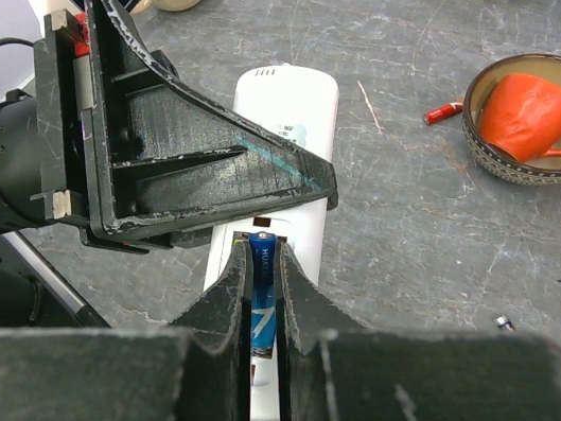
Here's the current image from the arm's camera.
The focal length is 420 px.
How far do you reckon the remote seen at [286, 123] is from the point at [142, 97]?
A: 2.3 in
B: 3.4 in
C: 5.1 in
D: 7.4 in
-> A: 2.3 in
So how much further back is the point at [414, 55] than the blue battery seen at [261, 287], then?
A: 6.5 in
B: 11.2 in
C: 3.7 in
-> B: 11.2 in
Under 13 in from the camera, the remote seen at [286, 123]?
A: Yes
B: No
-> A: Yes
Can you tell how far the point at [55, 227] is from the camera?
A: 32.3 in
B: 65.8 in
C: 7.8 in
D: 15.9 in
-> D: 15.9 in
I want to know how far the point at [252, 57] is from the camera.
A: 18.2 in
B: 39.4 in
-> A: 18.2 in
